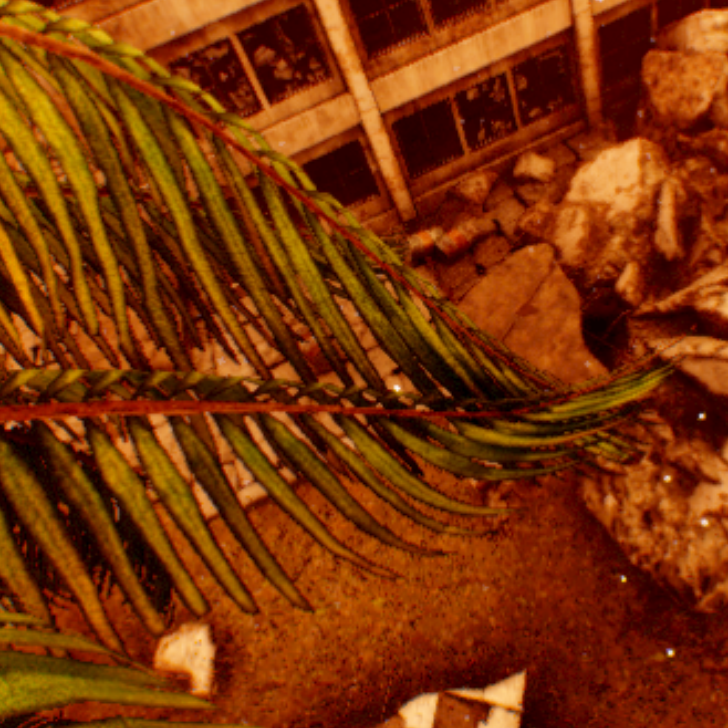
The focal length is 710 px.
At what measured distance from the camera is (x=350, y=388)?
2374 millimetres

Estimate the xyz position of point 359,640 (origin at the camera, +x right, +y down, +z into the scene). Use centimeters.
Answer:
(0, 406, 1109)

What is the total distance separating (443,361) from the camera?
2665 mm

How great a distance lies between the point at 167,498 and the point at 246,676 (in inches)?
406

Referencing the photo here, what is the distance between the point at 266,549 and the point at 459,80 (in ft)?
45.8

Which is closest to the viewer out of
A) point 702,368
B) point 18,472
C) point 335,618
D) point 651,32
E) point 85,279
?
point 18,472

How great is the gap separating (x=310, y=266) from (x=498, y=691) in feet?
30.3

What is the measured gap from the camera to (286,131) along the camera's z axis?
46.1 ft

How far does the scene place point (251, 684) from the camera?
37.5ft

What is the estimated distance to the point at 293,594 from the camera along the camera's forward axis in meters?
2.54

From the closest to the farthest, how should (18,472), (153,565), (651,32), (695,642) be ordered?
(18,472), (153,565), (695,642), (651,32)

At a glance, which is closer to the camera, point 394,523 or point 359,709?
point 359,709

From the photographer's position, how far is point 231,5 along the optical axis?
39.9 feet

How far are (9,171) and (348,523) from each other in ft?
34.6

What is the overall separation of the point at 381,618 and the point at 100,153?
33.2ft

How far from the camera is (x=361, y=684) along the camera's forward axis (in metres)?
10.6

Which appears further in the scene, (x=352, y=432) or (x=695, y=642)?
(x=695, y=642)

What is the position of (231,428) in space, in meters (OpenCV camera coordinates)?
(-0.38, 0.18, 2.17)

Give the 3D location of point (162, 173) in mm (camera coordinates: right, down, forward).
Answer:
(-592, -575, 2127)

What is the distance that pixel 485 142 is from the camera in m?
15.7

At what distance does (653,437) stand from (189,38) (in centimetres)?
1054

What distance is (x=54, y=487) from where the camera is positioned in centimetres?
360

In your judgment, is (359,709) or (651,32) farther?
(651,32)
